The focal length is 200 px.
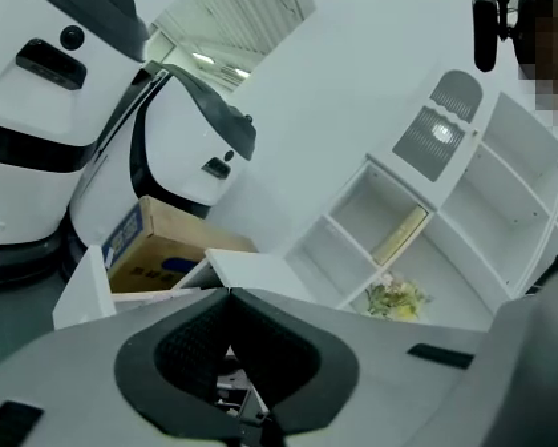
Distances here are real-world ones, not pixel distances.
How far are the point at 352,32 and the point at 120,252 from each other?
6.263 feet

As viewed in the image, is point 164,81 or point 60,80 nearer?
point 60,80

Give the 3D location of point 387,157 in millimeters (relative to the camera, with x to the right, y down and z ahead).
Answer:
(410, -229, 709)

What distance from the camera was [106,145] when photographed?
22.80 inches

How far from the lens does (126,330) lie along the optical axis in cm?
6.0

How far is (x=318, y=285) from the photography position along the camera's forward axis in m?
0.943

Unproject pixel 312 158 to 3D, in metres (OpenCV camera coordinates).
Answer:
(0.194, -0.347, 1.078)

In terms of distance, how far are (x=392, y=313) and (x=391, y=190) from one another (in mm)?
484

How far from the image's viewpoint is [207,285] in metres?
0.512

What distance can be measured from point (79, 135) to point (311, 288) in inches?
41.55

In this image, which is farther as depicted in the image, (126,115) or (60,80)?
(126,115)

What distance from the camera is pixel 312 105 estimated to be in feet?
3.709

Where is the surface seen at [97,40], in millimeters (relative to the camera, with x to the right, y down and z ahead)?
(-381, -404, 212)

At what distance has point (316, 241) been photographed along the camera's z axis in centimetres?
97.1

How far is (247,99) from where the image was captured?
4.341ft

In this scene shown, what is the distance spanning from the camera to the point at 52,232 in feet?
1.599

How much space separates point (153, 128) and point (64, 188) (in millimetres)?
383

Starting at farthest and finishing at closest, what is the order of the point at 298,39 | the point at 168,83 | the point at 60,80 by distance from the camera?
1. the point at 298,39
2. the point at 168,83
3. the point at 60,80

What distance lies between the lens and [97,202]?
575 mm

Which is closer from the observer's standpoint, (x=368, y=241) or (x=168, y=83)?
(x=168, y=83)

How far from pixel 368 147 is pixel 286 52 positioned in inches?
42.20

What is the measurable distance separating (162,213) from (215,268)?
0.814 ft

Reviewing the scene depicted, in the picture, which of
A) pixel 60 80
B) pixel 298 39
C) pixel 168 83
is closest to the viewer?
pixel 60 80
